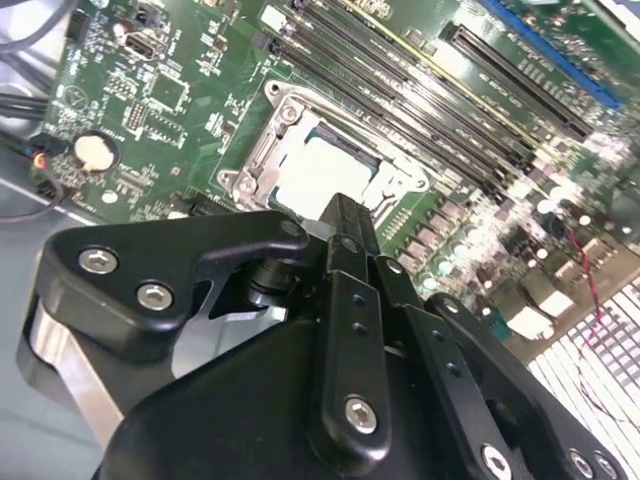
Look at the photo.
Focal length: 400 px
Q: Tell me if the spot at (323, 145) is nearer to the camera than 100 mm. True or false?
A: False.
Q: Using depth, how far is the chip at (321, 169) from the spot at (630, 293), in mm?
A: It's about 180 mm.
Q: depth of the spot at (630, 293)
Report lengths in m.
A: The depth is 0.214 m.
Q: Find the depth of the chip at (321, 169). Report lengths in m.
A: Looks like 0.217 m.
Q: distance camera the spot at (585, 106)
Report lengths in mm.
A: 208 mm, roughly.
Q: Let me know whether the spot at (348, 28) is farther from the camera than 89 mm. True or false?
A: True.
